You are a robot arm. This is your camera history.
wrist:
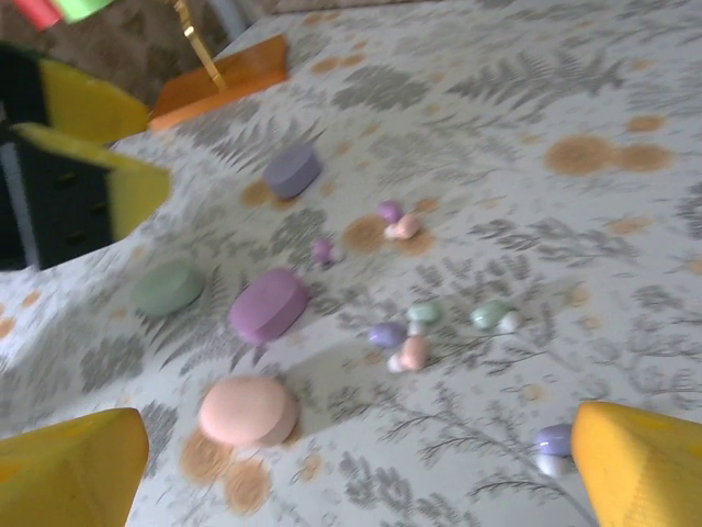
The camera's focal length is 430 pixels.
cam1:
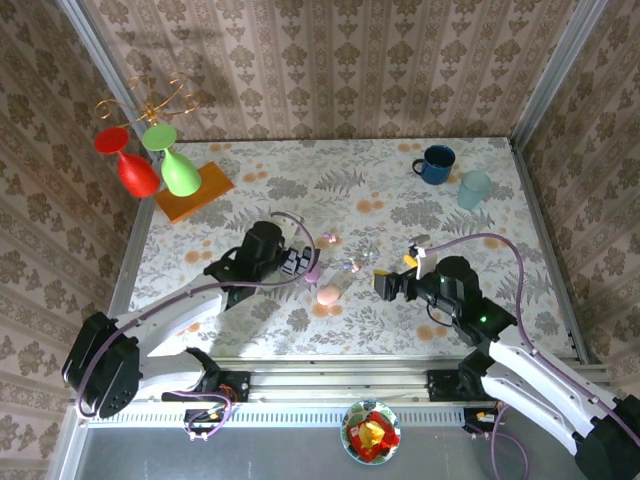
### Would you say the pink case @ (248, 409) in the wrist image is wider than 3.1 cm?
Yes

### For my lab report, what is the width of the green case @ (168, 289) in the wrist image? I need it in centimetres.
6.0 cm

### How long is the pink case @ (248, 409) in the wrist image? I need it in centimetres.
6.2 cm

